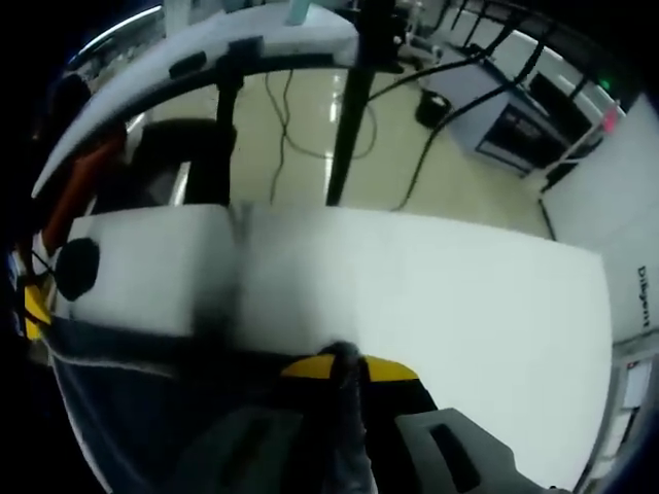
> distance from camera to the surface at (327,282) (centimetres)? A rough figure will do.
About 15 cm
> what depth is the surface at (248,145) at
Report lengths in centimetres. A rough figure will do.
About 118 cm
> Can you see whether the surface at (469,98) or the surface at (434,219) is farther from the camera?
The surface at (469,98)
> Distance between the surface at (321,222) and the surface at (195,280) please
Report lengths in centimetres. A rough figure will do.
About 11 cm
> What's the spatial distance between the surface at (469,98) and the surface at (290,268) (centimetres)? A rough figure will do.
About 203 cm
